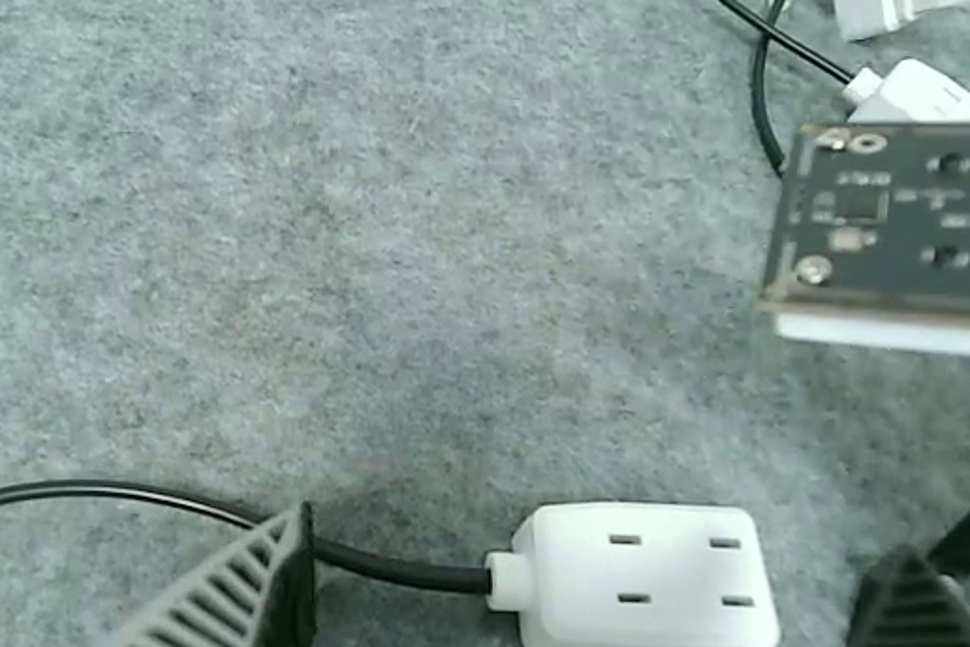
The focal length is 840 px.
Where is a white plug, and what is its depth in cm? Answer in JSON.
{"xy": [608, 583], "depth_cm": 16.8}
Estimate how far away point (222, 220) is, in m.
0.215
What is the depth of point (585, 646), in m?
0.166
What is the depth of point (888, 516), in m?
0.209
